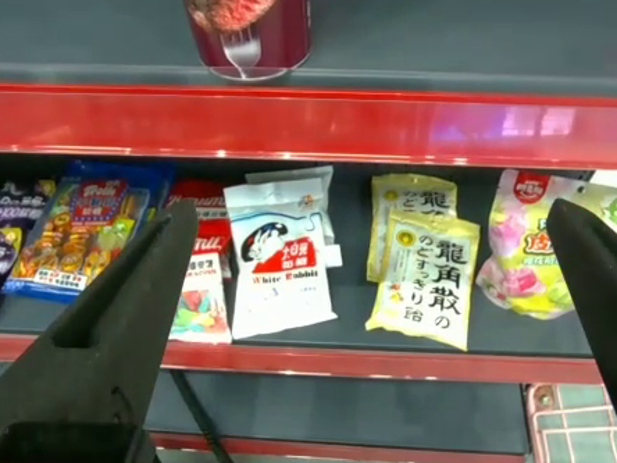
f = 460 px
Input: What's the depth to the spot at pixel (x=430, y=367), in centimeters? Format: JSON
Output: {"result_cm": 59.9}
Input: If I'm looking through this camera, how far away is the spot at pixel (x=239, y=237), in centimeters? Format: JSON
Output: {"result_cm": 64.3}
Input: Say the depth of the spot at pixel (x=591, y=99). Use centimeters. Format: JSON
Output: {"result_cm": 24.2}
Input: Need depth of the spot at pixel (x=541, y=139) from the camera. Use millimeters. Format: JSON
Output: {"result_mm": 253}
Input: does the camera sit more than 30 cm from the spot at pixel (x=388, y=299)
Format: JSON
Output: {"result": true}
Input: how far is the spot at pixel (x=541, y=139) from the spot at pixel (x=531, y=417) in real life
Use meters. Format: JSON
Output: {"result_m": 0.797}
